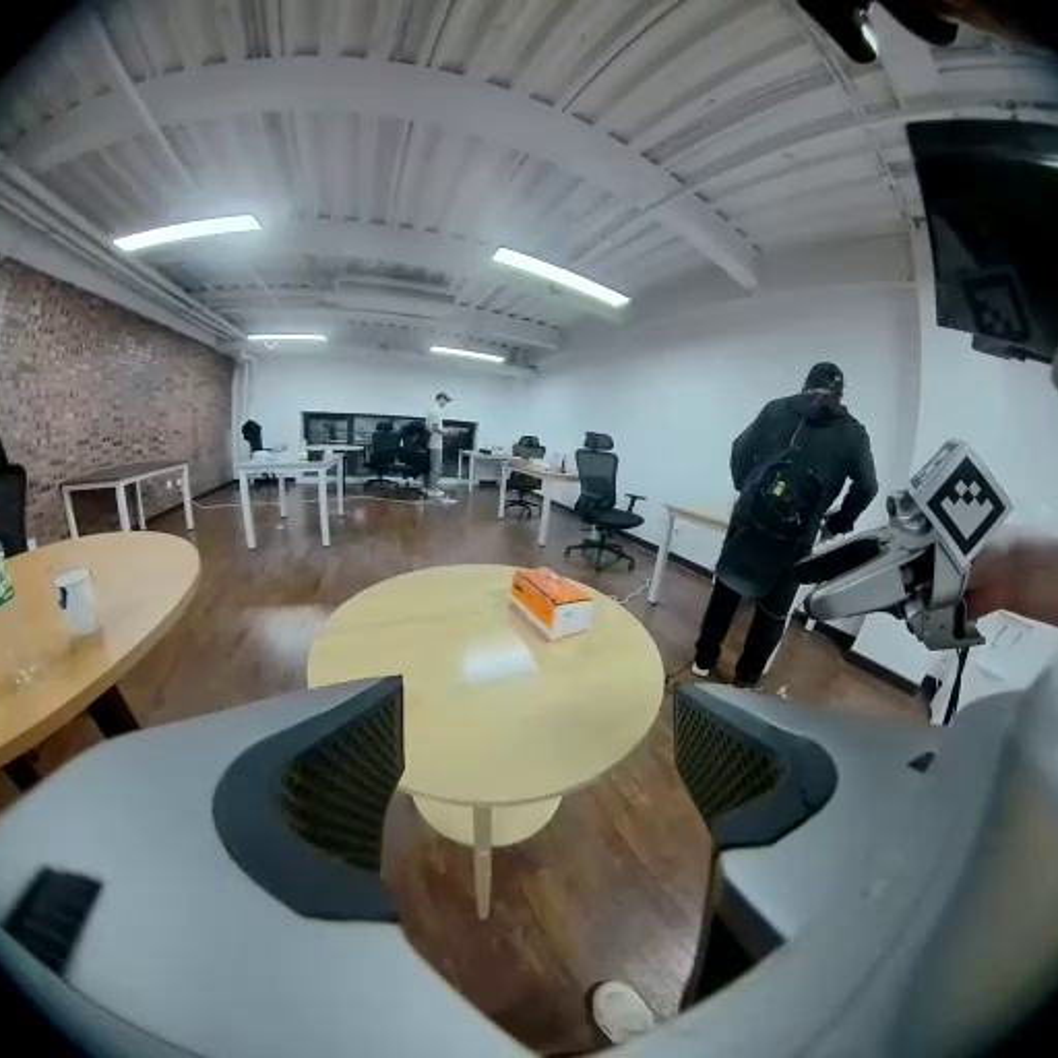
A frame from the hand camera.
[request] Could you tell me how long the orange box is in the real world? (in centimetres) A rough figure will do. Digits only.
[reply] 16
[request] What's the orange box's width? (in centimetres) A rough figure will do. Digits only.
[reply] 10
